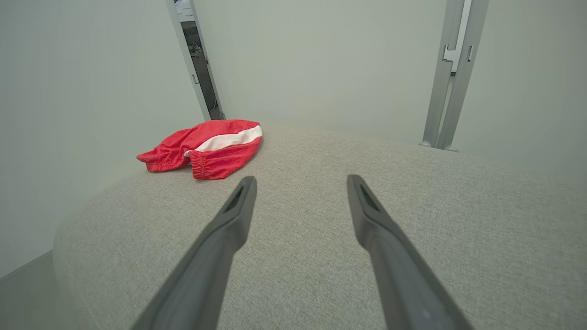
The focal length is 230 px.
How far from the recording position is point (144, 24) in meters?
0.722

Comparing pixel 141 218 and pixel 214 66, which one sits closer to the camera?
pixel 141 218

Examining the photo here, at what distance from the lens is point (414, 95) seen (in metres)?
0.637

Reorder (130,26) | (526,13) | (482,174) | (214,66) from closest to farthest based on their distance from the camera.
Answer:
(482,174), (526,13), (130,26), (214,66)

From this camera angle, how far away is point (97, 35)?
642 mm

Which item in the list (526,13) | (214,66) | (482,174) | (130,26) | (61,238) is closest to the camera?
(482,174)

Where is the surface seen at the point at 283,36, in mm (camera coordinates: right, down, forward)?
(-32, -448, 793)

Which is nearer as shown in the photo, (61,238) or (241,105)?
(61,238)

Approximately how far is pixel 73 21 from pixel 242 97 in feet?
2.005

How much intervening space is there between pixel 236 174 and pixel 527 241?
36.6 cm

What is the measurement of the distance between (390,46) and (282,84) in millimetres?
416

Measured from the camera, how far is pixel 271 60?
0.873m

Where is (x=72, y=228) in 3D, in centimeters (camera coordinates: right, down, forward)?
(-35.5, 10.4, 35.1)

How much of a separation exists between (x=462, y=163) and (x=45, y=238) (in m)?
1.107

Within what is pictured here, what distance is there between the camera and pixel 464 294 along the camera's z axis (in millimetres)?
178

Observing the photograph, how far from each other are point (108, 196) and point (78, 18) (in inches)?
22.68

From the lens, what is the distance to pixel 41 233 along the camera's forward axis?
2.157 feet

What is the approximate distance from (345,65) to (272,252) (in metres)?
0.651

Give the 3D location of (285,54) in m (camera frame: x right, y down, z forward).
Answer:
(-0.025, -0.398, 0.823)

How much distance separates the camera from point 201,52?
1.081 meters

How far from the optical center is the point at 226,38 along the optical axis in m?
0.953

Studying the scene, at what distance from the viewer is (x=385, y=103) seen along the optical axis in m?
0.696

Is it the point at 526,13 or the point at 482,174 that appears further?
the point at 526,13
